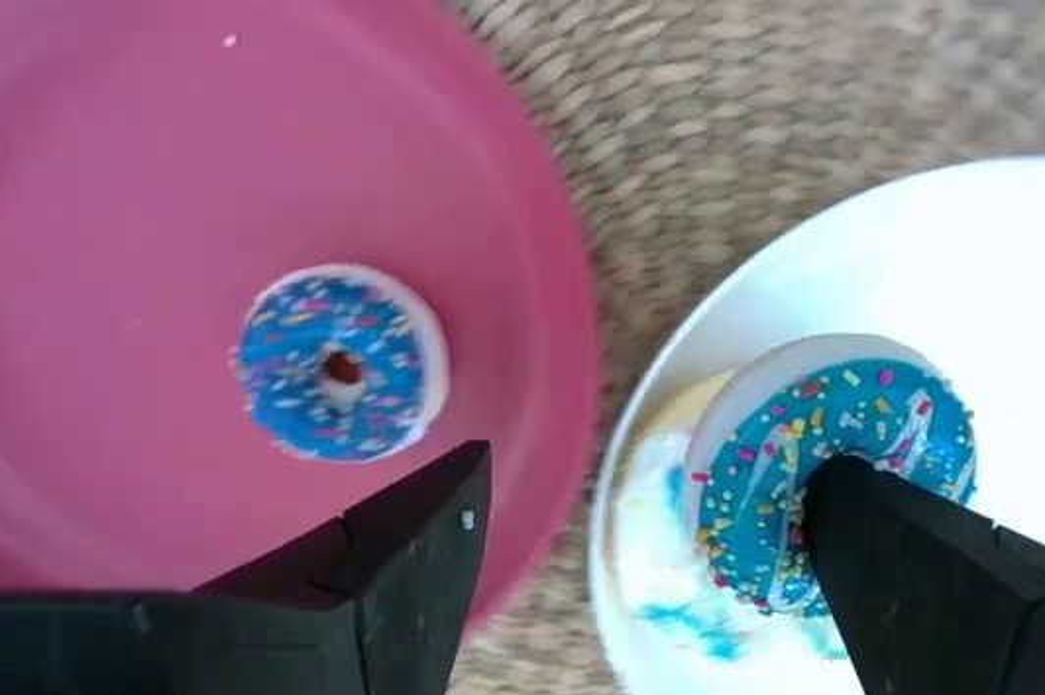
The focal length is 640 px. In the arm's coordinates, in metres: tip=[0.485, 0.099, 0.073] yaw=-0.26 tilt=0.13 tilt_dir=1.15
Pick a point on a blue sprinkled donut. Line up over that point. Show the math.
Blue sprinkled donut: at (765, 481)
Going straight down, the gripper lands at: (626, 402)
Error right in the picture ~ 0.017 m
Error up in the picture ~ 0.002 m
Picture right, in the arm's axes = (cos(yaw), sin(yaw)) = (cos(-0.26), sin(-0.26)) = (0.966, -0.257)
Picture up, in the arm's axes = (-sin(yaw), cos(yaw)) = (0.257, 0.966)
Move = error right * picture right + error up * picture up = 0.017 * (0.966, -0.257) + 0.002 * (0.257, 0.966) = (0.017, -0.002) m
Target = tip + move = (0.485, 0.099) + (0.017, -0.002) = (0.502, 0.097) m
Length of the move = sqrt(0.017**2 + (-0.002)**2) = 0.017 m
Already lined up (within 0.02 m)? 0.017 < 0.02, so yes
